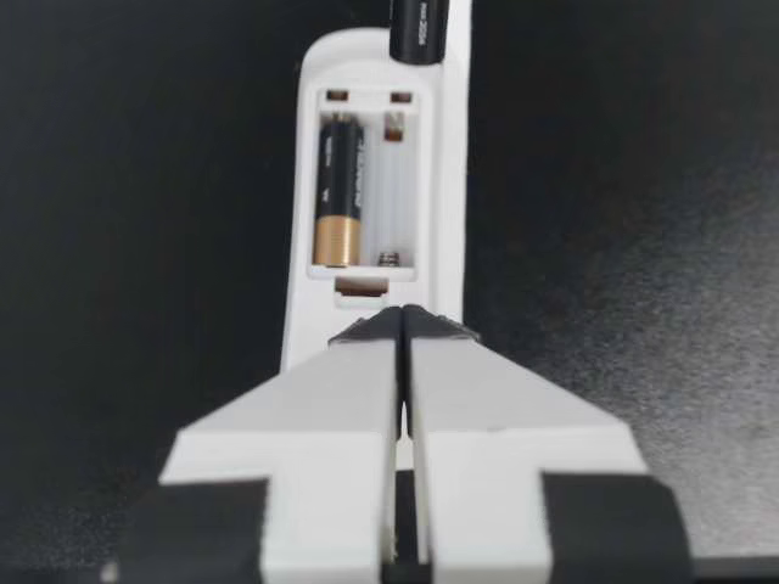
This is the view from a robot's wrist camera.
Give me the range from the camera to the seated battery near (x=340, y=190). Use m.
0.232

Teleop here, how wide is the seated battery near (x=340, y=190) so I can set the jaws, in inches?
0.5

